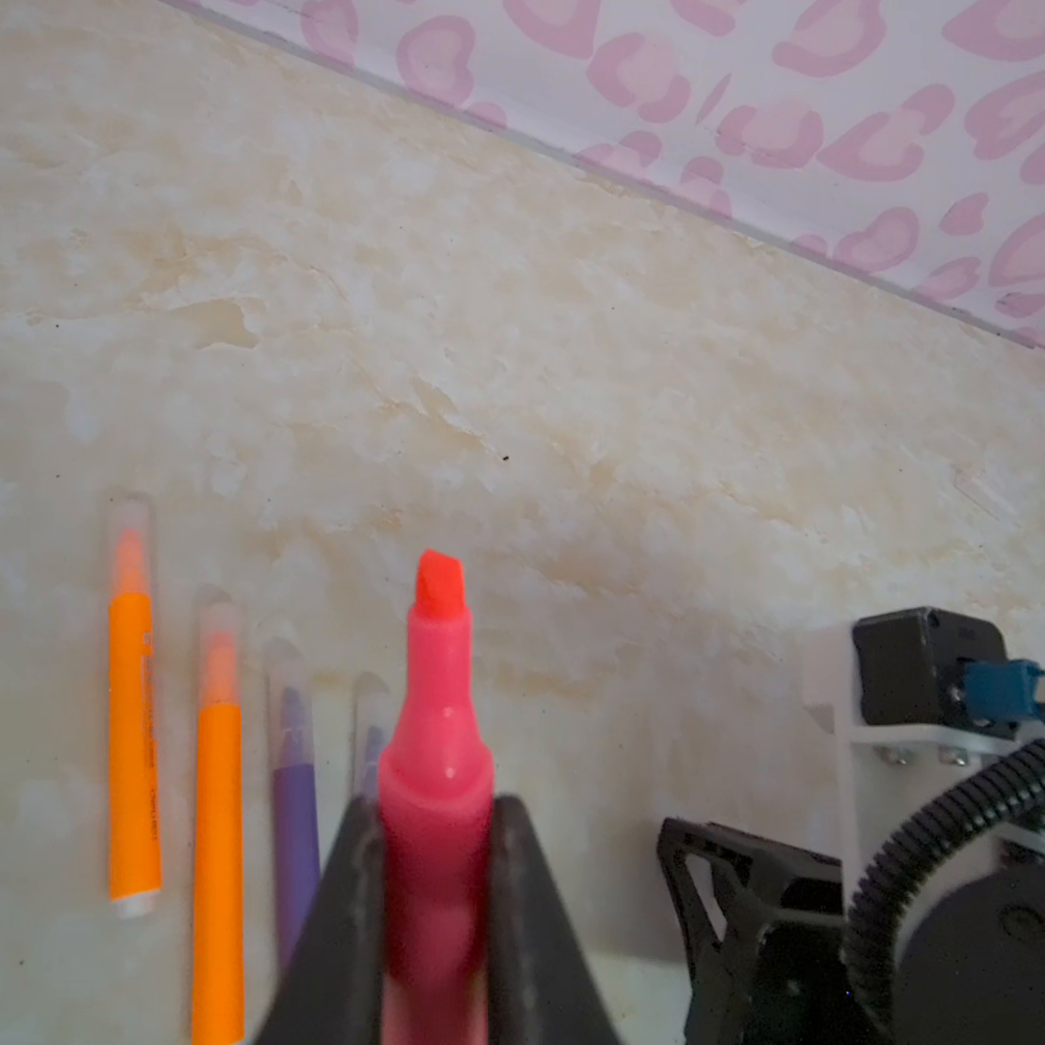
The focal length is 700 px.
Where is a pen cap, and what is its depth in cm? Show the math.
Position in the image: (219, 615)
Edges: (220, 601), (220, 703)
Size in the image = 703 − 601 = 102 px
Real size ≈ 3.7 cm
Distance = focal length × real size / size in the image = 700 × 3.7 / 102 = 25.4 cm
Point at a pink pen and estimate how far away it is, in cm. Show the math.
Position in the image: (439, 758)
Edges: (379, 805), (491, 809)
Size in the image = √((491 − 379)² + (809 − 805)²) = 112 px
Real size ≈ 1.3 cm
Distance = focal length × real size / size in the image = 700 × 1.3 / 112 = 8.1 cm
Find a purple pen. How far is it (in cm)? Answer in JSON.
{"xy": [294, 780], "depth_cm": 24.7}
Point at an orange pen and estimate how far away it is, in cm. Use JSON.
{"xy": [128, 732], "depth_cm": 23.7}
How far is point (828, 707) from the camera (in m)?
0.21
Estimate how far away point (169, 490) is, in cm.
29.7
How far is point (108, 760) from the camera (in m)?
0.23
